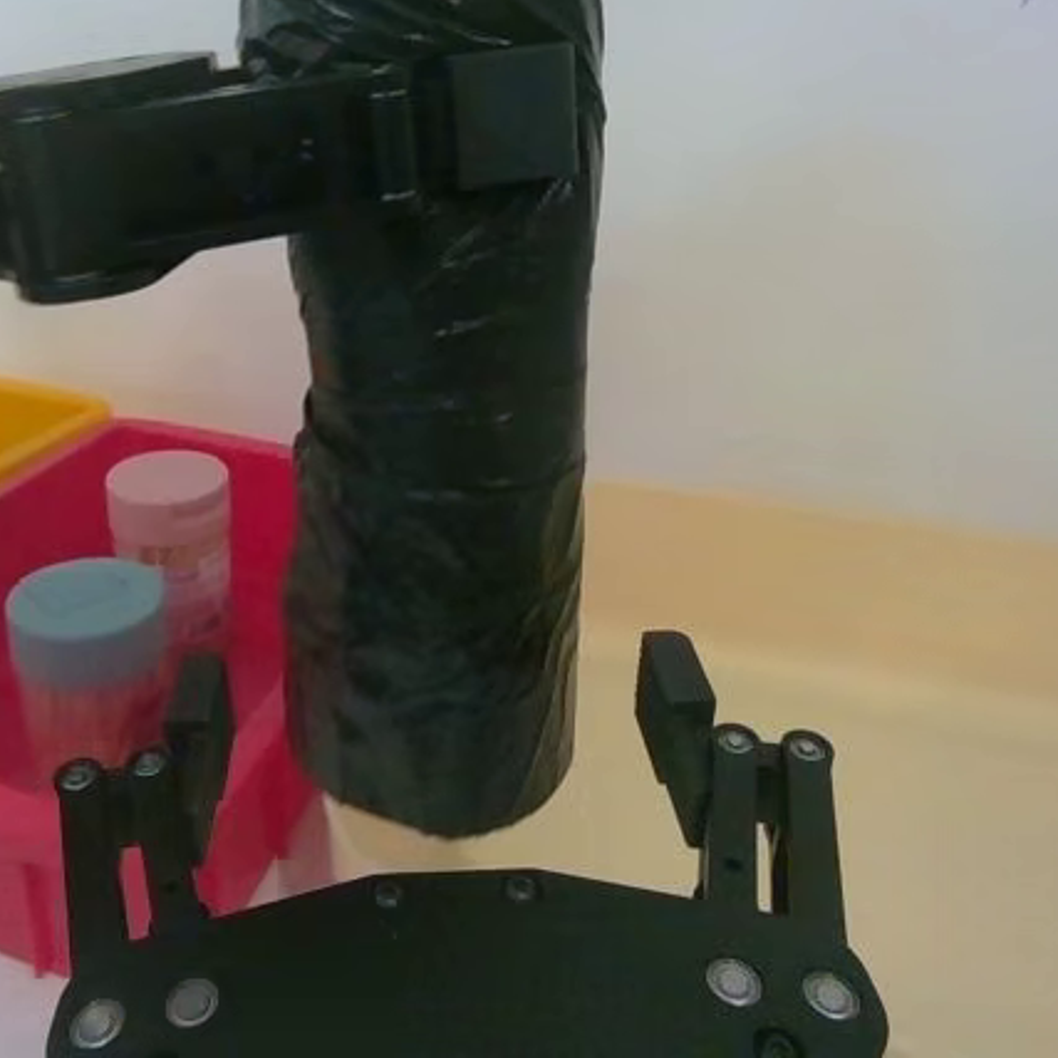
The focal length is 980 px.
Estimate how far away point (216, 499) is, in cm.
39.3
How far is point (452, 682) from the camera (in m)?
0.179
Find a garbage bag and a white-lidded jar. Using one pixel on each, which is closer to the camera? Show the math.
Garbage bag: at (437, 556), depth ≈ 17.1 cm
White-lidded jar: at (167, 499), depth ≈ 38.2 cm
Comparison: 17.1 < 38.2
Closer: garbage bag
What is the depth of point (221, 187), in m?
0.124
